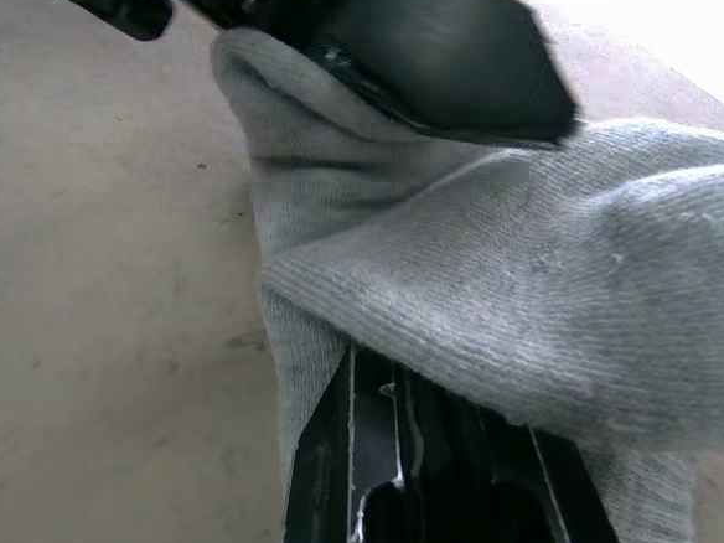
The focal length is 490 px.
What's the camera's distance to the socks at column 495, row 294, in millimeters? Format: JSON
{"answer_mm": 70}
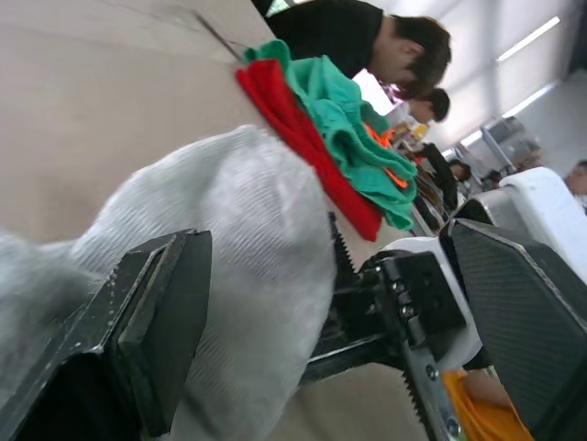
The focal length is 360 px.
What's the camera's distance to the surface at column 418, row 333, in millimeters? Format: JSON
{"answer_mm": 134}
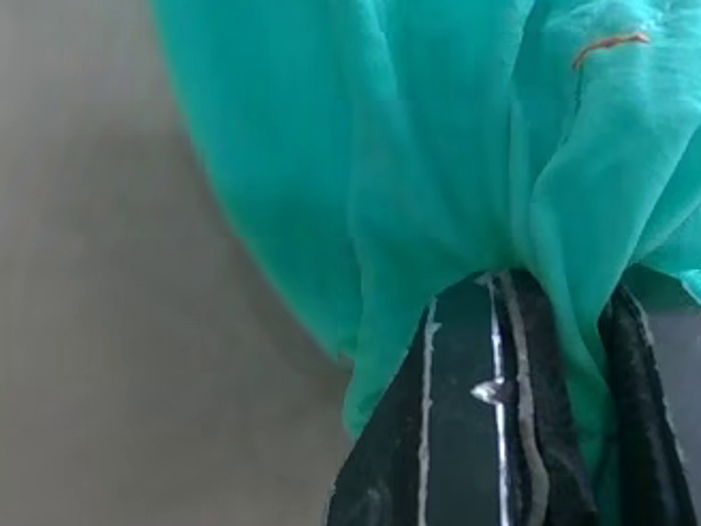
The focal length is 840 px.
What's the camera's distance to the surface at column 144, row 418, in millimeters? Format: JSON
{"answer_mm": 131}
